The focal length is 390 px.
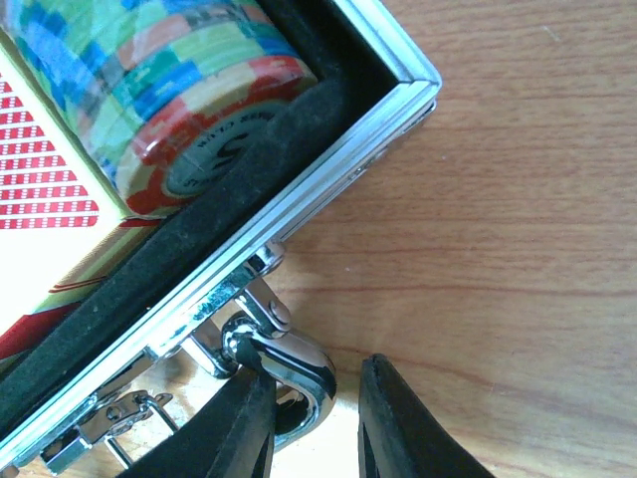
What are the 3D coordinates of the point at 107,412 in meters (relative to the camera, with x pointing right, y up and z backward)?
(-0.047, -0.040, -0.087)

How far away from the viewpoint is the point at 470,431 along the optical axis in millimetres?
93

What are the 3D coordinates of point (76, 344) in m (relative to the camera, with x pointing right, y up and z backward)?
(-0.043, -0.019, -0.068)

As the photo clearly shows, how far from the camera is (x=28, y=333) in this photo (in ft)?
0.297

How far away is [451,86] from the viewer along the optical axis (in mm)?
85

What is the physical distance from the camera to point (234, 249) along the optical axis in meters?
0.065

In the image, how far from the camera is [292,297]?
3.91 inches

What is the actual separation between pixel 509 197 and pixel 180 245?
69mm

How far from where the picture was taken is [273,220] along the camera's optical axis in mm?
63

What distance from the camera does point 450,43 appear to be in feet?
0.275

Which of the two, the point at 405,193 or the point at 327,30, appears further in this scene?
the point at 405,193

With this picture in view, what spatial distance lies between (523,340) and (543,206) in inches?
1.20

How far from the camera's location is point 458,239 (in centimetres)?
8.8

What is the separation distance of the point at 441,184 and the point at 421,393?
0.166 feet

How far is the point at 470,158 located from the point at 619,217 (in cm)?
3.3

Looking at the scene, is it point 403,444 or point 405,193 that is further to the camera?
point 405,193
